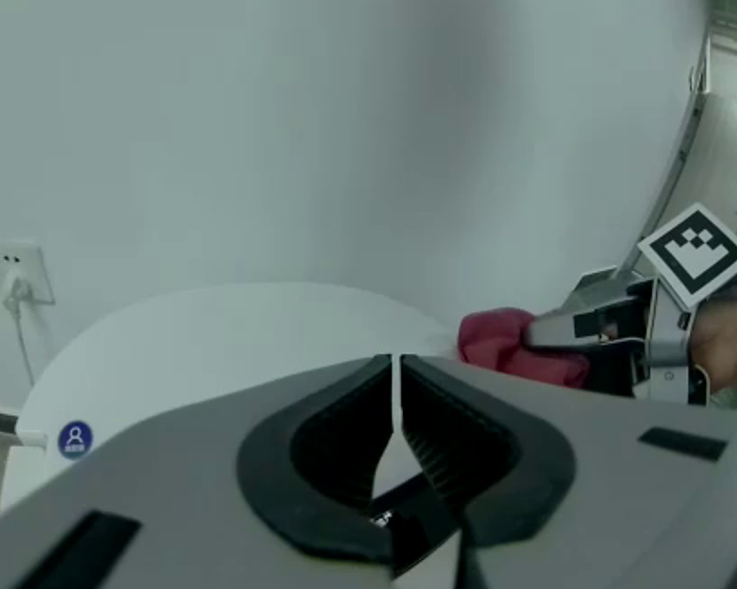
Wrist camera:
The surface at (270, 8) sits 6.2 inches from the camera.
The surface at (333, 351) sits 8.3 inches from the camera.
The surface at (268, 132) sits 9.4 inches from the camera.
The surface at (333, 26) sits 7.3 inches from the camera.
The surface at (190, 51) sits 6.3 inches from the camera.
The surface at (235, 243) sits 11.9 inches from the camera.
